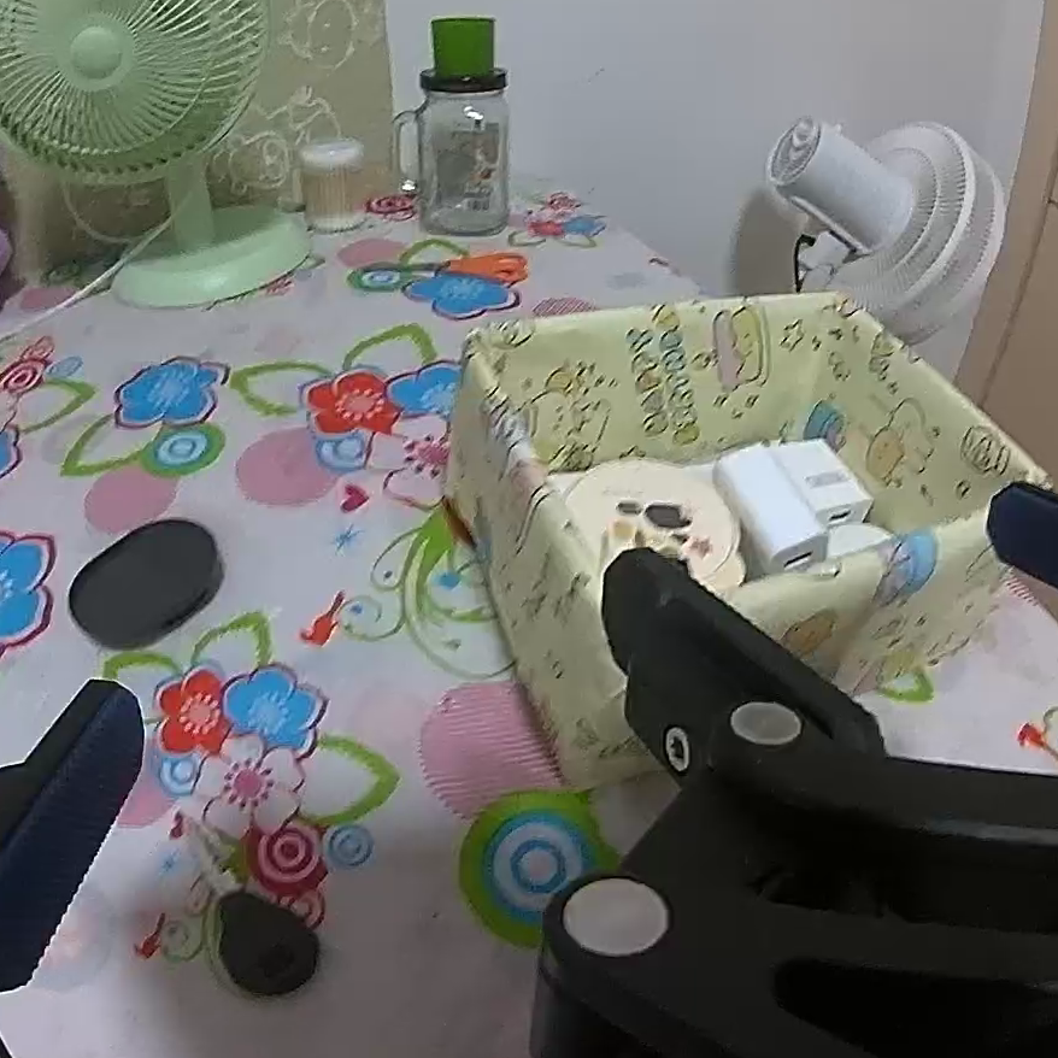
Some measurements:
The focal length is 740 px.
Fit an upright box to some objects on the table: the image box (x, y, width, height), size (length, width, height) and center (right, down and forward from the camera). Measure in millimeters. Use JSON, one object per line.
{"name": "black oval case", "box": [67, 519, 156, 131], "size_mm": [70, 53, 19], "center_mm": [-164, 29, 293]}

